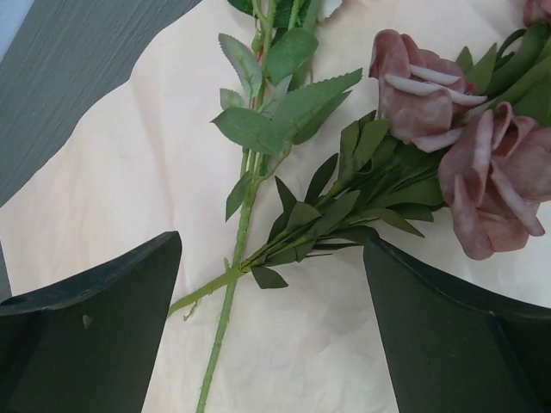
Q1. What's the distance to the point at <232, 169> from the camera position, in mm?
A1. About 234 mm

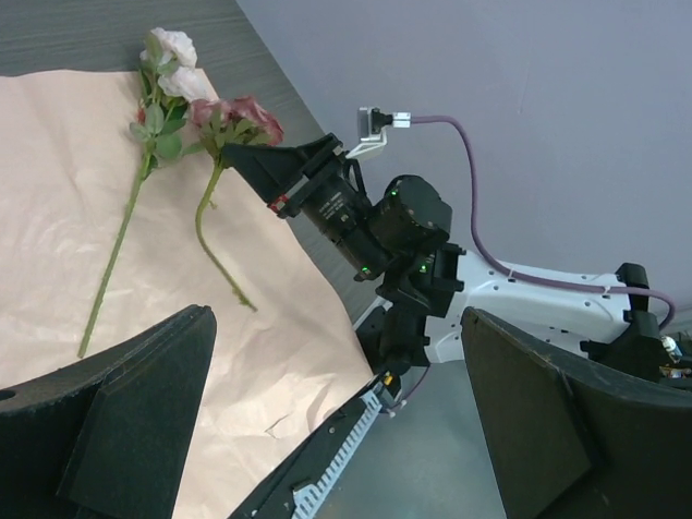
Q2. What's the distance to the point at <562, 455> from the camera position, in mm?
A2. About 81 mm

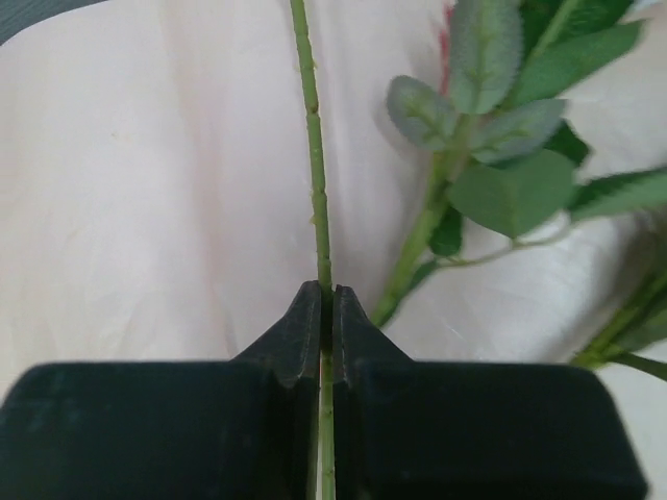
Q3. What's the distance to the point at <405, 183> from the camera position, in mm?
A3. About 154 mm

